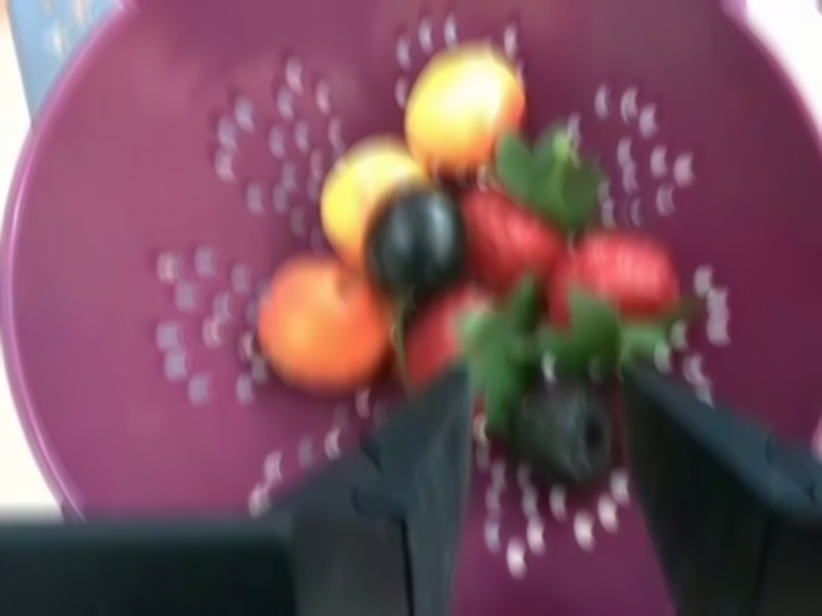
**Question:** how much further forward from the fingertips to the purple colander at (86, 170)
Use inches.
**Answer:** roughly 0.6 inches

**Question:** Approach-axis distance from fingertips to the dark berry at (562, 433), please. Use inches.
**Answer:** roughly 0.5 inches

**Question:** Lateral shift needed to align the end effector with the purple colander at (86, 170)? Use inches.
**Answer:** left 3.5 inches

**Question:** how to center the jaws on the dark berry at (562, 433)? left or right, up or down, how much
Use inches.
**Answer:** right 0.1 inches and down 0.7 inches

